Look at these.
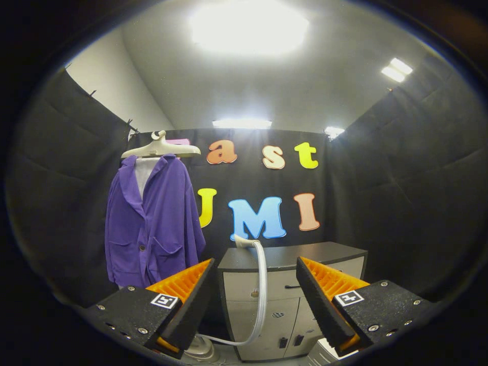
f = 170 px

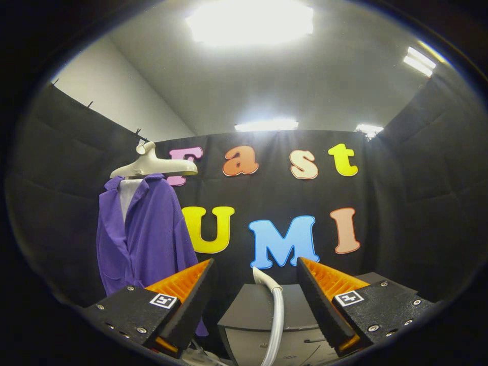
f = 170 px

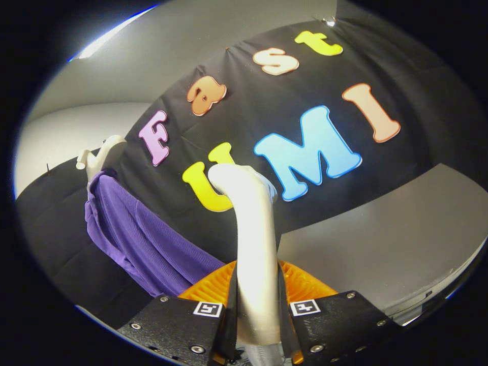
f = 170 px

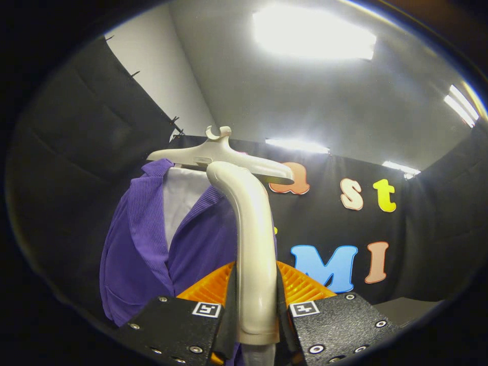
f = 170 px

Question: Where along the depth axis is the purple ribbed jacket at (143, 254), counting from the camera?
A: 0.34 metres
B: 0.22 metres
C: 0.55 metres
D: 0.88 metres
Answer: B

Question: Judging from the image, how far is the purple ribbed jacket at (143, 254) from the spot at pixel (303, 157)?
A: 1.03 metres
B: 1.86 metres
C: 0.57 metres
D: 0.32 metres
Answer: A

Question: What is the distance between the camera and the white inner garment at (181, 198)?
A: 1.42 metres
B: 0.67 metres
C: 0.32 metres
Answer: C

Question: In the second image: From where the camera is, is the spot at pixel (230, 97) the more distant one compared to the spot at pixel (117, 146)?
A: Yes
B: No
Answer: A

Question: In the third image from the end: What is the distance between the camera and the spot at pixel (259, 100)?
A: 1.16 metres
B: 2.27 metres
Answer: B

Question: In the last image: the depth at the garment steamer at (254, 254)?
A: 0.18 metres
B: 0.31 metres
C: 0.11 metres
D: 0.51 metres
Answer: C

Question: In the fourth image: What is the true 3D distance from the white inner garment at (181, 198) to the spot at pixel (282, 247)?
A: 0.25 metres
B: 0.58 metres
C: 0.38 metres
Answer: B

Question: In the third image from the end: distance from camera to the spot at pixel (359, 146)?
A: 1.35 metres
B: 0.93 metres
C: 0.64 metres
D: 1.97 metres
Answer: B

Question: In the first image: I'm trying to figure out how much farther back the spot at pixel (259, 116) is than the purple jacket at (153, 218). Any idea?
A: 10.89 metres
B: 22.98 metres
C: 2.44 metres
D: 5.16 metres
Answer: C

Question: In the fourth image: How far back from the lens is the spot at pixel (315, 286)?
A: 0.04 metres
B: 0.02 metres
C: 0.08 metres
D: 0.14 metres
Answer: C

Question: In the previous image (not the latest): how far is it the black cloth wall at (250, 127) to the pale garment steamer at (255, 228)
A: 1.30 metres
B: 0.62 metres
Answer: B

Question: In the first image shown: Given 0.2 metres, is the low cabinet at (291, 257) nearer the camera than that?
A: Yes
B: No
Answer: B

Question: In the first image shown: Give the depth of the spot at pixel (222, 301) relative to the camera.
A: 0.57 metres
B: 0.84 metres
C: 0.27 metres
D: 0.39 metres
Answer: D

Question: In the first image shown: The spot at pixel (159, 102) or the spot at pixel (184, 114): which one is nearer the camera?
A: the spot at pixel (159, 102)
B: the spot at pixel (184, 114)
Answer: A

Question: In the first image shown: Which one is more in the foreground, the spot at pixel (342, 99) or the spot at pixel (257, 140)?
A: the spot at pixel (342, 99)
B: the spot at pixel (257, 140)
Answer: B

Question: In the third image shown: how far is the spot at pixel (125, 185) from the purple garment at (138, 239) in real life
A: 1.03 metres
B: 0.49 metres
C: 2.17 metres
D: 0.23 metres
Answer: A

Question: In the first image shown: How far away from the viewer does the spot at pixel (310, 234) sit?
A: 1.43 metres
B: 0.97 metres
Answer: B

